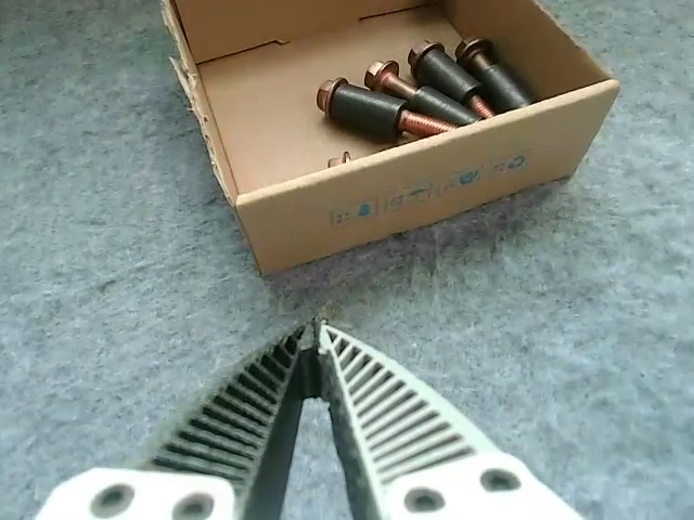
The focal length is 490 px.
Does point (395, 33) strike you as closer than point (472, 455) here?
No

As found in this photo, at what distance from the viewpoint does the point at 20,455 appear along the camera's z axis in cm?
17.4

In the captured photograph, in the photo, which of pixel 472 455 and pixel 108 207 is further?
pixel 108 207

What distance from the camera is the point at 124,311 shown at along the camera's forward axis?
20.2 cm

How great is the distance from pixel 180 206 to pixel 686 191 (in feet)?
0.75

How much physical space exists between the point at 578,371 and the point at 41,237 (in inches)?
9.18

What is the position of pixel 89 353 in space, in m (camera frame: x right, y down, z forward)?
(-0.101, 0.037, 0.193)

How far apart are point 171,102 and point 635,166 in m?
0.23

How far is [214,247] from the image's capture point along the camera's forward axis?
0.22 meters

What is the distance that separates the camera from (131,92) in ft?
0.89

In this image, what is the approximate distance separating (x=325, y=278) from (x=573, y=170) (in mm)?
122

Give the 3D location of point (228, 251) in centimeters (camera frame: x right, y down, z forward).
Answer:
(-5.2, -0.3, 21.4)

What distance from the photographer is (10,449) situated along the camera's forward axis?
0.18m

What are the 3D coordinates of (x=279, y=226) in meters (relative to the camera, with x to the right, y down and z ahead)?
(-0.025, -0.012, 0.178)

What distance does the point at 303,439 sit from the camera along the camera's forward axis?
17.2 centimetres

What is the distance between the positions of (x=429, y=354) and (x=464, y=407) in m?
0.02

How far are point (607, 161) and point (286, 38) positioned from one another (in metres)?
0.18

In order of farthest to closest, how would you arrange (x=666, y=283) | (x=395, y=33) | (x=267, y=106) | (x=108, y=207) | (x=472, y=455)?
(x=395, y=33) > (x=267, y=106) > (x=108, y=207) > (x=666, y=283) > (x=472, y=455)

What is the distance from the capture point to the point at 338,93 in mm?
235

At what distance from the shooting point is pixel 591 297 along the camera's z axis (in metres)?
0.19

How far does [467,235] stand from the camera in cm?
21.1

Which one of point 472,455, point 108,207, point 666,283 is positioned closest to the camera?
point 472,455

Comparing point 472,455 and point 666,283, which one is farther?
point 666,283
